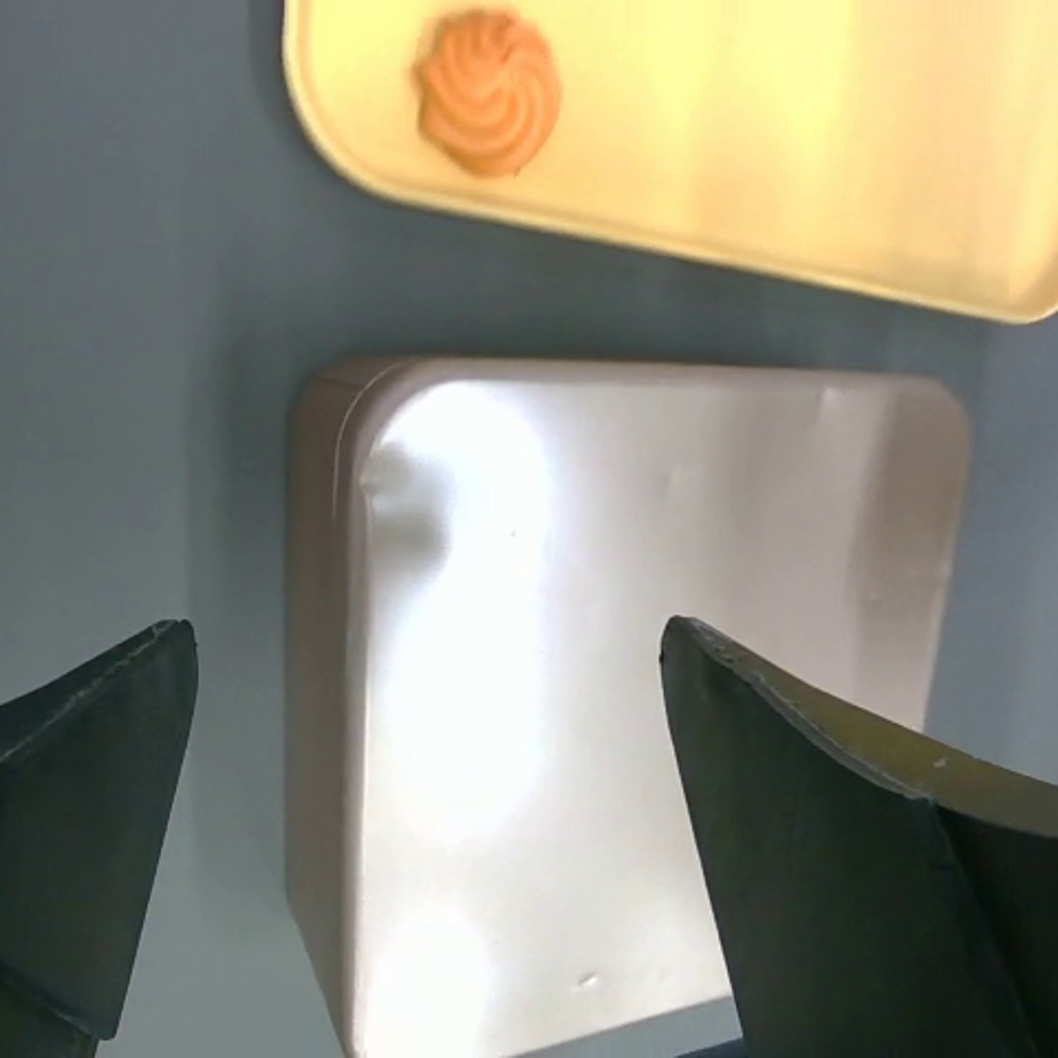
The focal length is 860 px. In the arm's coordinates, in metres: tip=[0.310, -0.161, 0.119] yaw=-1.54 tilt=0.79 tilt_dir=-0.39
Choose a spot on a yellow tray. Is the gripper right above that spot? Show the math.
Yellow tray: at (891, 148)
Going straight down, the gripper lands at: (359, 593)
Gap right in the picture ≈ 0.207 m
Gap up in the picture ≈ 0.123 m
Picture right, in the arm's axes = (cos(yaw), sin(yaw)) = (cos(-1.54), sin(-1.54)) = (0.031, -1.000)
Picture up, in the arm's axes = (-sin(yaw), cos(yaw)) = (1.000, 0.031)
Move = gap right · picture right + gap up · picture up = 0.207 · (0.031, -1.000) + 0.123 · (1.000, 0.031) = (0.129, -0.203) m
Goal = tip + move = (0.310, -0.161) + (0.129, -0.203) = (0.439, -0.364) m
Length of the move = √(0.129² + (-0.203)²) = 0.241 m
Lined up (within 0.02 m)? 0.241 ≥ 0.02, so no
